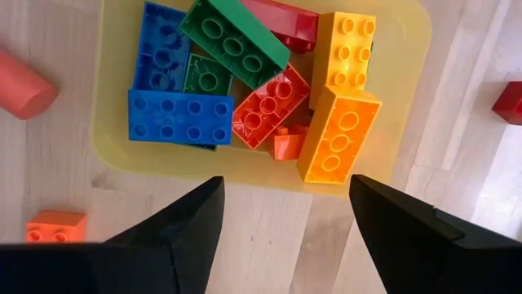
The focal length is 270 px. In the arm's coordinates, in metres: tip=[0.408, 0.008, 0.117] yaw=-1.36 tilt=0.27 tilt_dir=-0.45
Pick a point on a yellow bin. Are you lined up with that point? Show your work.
Yellow bin: pixel (205, 164)
Where the gripper would land: (250, 149)
Offset right in the image ≈ -0.037 m
Offset up in the image ≈ -0.012 m
Image right, in the arm's axes = (cos(yaw), sin(yaw)) = (cos(-1.36), sin(-1.36)) = (0.209, -0.978)
Image up, in the arm's axes = (-sin(yaw), cos(yaw)) = (0.978, 0.209)
Move = offset right × image right + offset up × image up = -0.037 × (0.209, -0.978) + (-0.012) × (0.978, 0.209) = (-0.019, 0.034) m
Target = tip + move = (0.408, 0.008) + (-0.019, 0.034) = (0.389, 0.042) m
Distance to move = √((-0.019)² + 0.034²) = 0.039 m
Lined up (within 0.02 m)? 0.039 ≥ 0.02, so no
